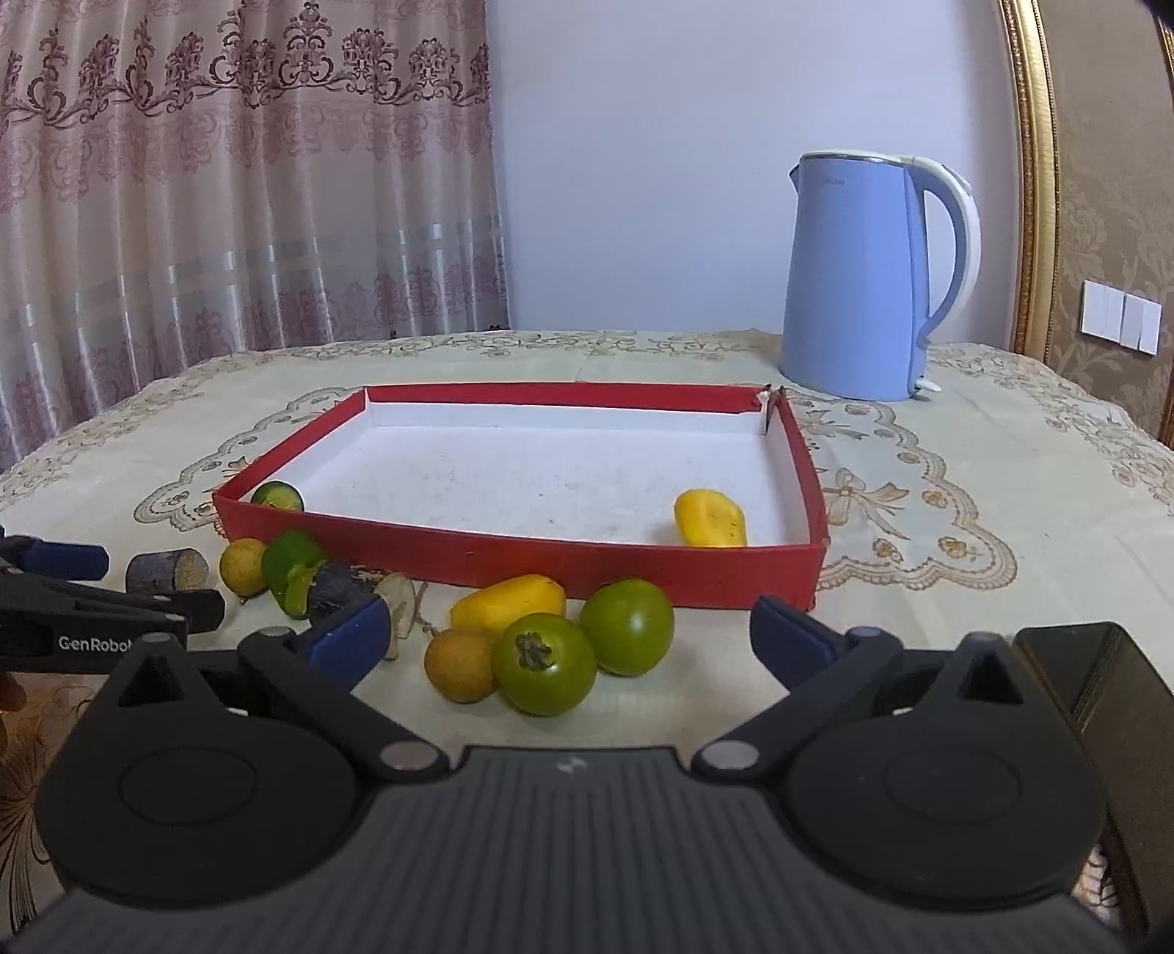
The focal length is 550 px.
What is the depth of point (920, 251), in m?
0.391
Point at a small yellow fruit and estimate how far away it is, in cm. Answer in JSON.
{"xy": [242, 574], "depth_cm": 22.5}
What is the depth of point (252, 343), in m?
0.949
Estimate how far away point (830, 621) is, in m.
0.204
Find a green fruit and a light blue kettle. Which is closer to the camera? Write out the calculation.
Green fruit: at (625, 621), depth ≈ 18.2 cm
Light blue kettle: at (858, 323), depth ≈ 43.0 cm
Compare the depths: 18.2 < 43.0
Closer: green fruit
